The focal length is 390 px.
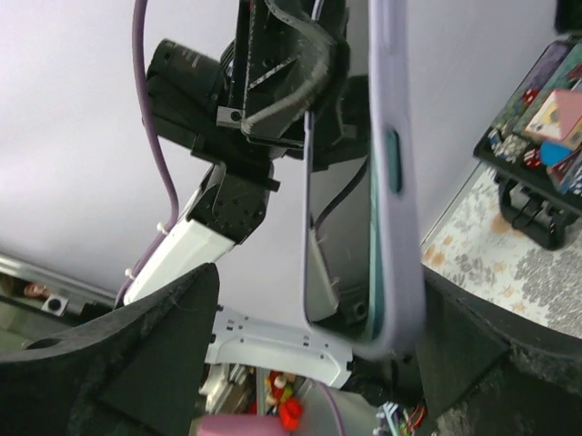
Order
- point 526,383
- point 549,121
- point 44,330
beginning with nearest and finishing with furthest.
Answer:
point 526,383
point 549,121
point 44,330

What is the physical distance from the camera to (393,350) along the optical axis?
100 mm

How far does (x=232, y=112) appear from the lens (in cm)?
22.9

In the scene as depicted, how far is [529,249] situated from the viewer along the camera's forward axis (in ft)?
1.716

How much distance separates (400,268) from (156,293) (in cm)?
6.6

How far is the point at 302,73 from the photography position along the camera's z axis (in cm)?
17.1

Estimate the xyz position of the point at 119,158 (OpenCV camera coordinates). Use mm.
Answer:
(-312, -109, 735)

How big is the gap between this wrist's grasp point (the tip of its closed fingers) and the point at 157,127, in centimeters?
22.5

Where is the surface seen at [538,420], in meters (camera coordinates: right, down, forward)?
(0.039, 0.032, 0.059)

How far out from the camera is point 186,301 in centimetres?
11.3

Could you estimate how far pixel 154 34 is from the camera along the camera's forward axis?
2.159 feet

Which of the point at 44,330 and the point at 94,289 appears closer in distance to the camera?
the point at 44,330

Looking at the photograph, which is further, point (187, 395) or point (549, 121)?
point (549, 121)

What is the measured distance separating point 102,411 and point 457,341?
0.076m

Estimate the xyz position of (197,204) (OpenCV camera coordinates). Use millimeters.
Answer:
(-82, -12, 352)

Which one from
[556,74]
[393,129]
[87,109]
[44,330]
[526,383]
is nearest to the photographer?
[526,383]

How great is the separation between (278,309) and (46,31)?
26.17 inches

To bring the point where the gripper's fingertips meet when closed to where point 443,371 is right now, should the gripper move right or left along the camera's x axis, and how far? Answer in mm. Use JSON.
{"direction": "right", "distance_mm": 33}

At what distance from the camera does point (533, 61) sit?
2.345 ft

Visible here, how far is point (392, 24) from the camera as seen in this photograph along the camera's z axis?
107 mm

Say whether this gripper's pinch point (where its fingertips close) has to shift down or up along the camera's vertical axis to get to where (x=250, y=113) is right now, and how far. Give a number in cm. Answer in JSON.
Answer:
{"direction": "up", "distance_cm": 7.7}

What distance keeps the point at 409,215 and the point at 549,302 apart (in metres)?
0.475

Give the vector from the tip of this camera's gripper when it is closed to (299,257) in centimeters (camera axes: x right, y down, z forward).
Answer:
(1.2, 6.4, 69.2)

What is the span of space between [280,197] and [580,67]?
51.6cm

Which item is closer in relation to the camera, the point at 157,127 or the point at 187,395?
the point at 187,395

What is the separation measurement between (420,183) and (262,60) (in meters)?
0.642

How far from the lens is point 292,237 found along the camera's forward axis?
81.8 cm
